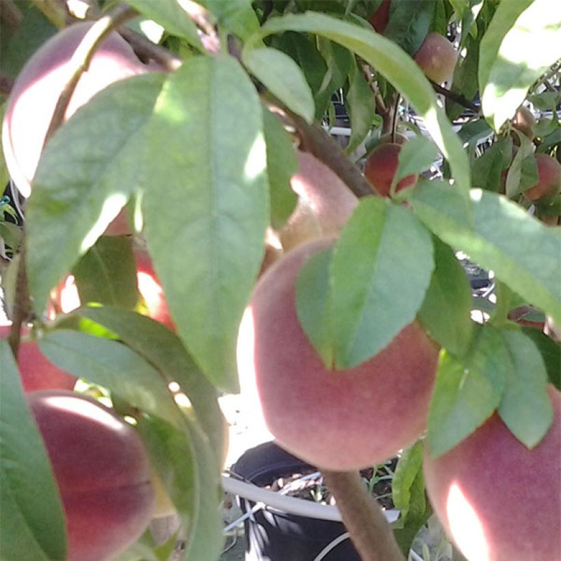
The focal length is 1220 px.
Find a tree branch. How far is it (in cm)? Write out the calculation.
Location: (330, 154)
Opposite edges: (287, 112), (370, 194)
Size in pixels = √((370 - 287)² + (194 - 112)²) = 117 px
Physical size ≈ 4.6 cm
Depth = focal length × physical size / size in pixels = 1220 × 4.6 / 117 = 48.0 cm
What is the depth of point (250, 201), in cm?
32.4
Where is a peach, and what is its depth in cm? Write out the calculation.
Location: (323, 393)
Opposite edges: (245, 312), (408, 444)
Size in pixels = √((408 - 245)² + (444 - 312)²) = 210 px
Physical size ≈ 7.3 cm
Depth = focal length × physical size / size in pixels = 1220 × 7.3 / 210 = 42.4 cm
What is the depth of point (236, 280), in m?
0.322
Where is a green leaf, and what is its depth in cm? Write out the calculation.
Location: (208, 206)
Opposite edges: (205, 58), (219, 386)
Size in pixels = √((219 - 205)² + (386 - 58)²) = 328 px
Physical size ≈ 8.8 cm
Depth = focal length × physical size / size in pixels = 1220 × 8.8 / 328 = 32.7 cm
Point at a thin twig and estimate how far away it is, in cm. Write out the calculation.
Location: (19, 304)
Opposite edges: (15, 356), (23, 243)
Size in pixels = √((23 - 15)² + (356 - 243)²) = 113 px
Physical size ≈ 3.6 cm
Depth = focal length × physical size / size in pixels = 1220 × 3.6 / 113 = 38.9 cm
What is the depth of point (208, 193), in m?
0.327
